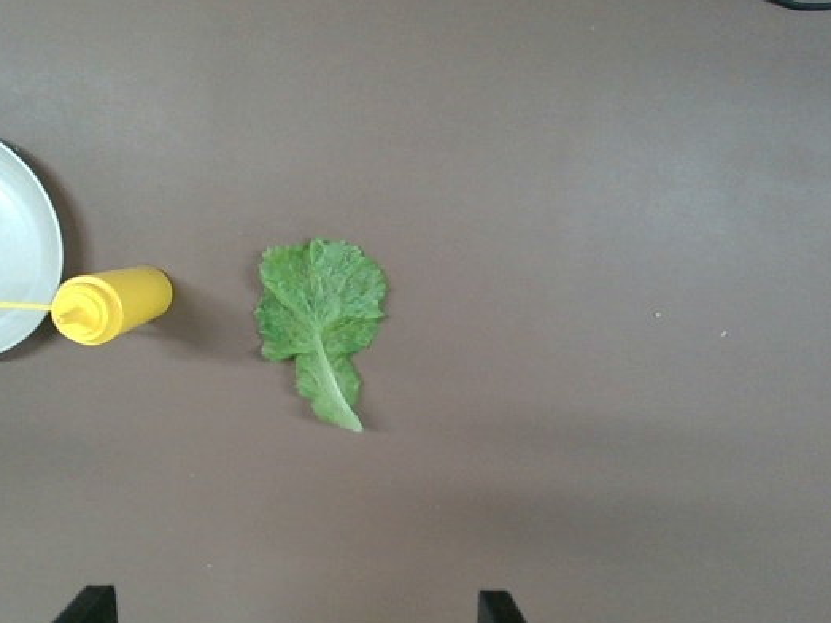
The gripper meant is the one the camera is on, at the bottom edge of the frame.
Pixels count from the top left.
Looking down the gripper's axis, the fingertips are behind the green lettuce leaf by 38.5 cm.
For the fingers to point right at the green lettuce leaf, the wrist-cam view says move up.
